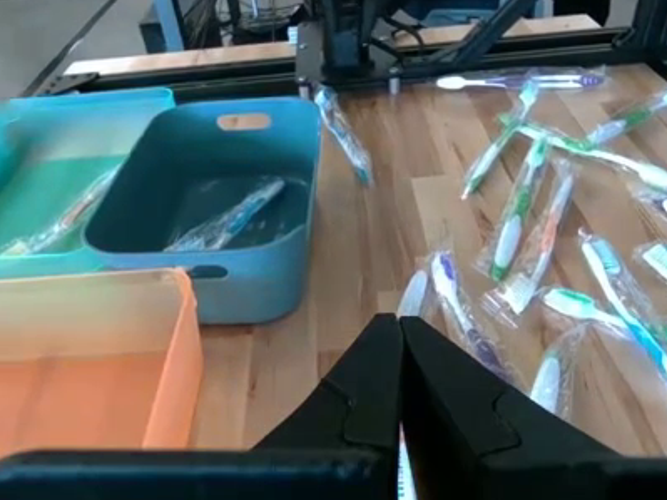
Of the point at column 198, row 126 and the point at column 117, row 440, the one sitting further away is the point at column 198, row 126.
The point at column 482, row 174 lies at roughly 485 millimetres from the camera.
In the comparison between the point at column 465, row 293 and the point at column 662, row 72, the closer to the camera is the point at column 465, row 293.
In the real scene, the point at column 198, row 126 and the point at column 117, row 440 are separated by 278 millimetres, point to point.
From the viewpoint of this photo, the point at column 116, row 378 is 356 millimetres away.
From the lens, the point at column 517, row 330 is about 350 millimetres away.
